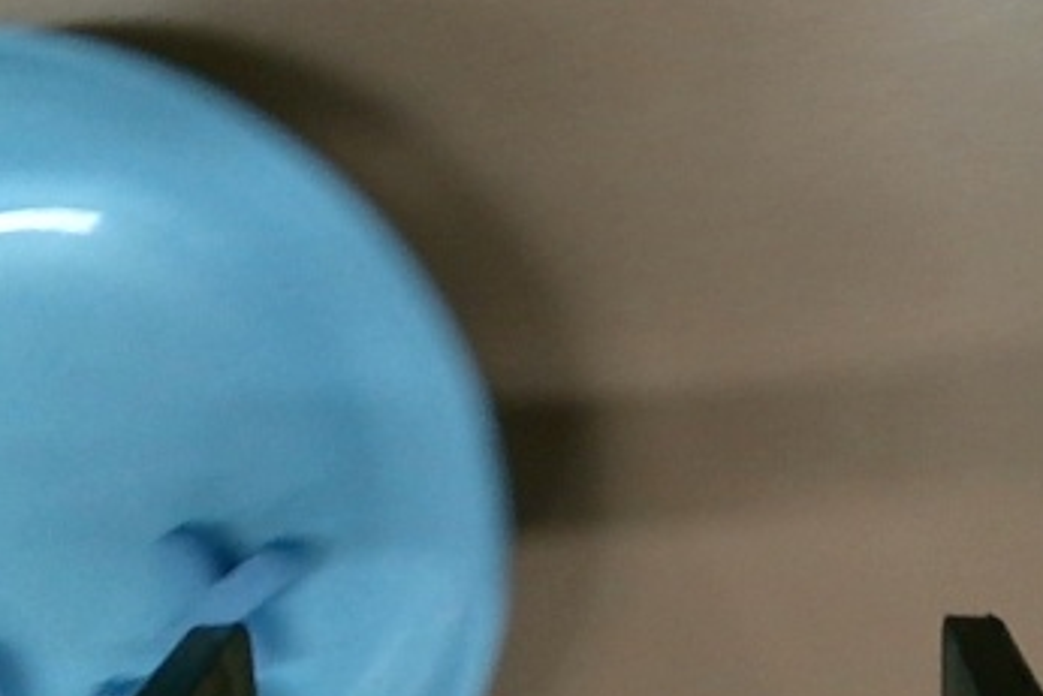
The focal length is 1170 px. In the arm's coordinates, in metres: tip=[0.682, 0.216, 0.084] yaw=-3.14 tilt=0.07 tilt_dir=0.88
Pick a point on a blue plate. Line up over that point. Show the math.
Blue plate: pixel (79, 375)
Where the gripper would land: (642, 421)
Error right in the picture ≈ -0.119 m
Error up in the picture ≈ 0.012 m
Picture right, in the arm's axes = (cos(yaw), sin(yaw)) = (cos(-3.14), sin(-3.14)) = (-1.000, -0.002)
Picture up, in the arm's axes = (-sin(yaw), cos(yaw)) = (0.002, -1.000)
Move = error right · picture right + error up · picture up = -0.119 · (-1.000, -0.002) + 0.012 · (0.002, -1.000) = (0.119, -0.012) m
New position = tip + move = (0.682, 0.216) + (0.119, -0.012) = (0.801, 0.204) m
Distance to move = √(0.119² + (-0.012)²) = 0.120 m
Lined up already (within 0.02 m)? 0.120 ≥ 0.02, so no
